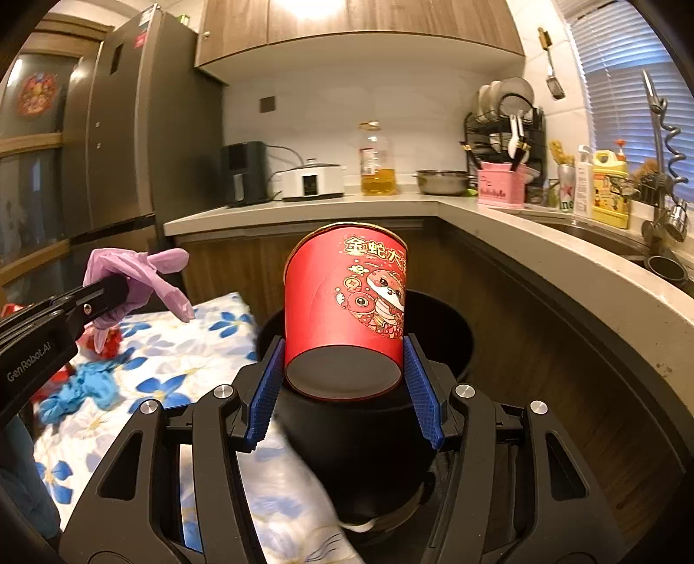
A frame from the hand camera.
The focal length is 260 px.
To slide the cloth at (143, 347) away from the centre of the photo, which side of it should you push on, right or left? -> right
Hit the cloth at (143, 347) sideways toward the farthest side edge of the frame. Which way is that, left or right? -> right
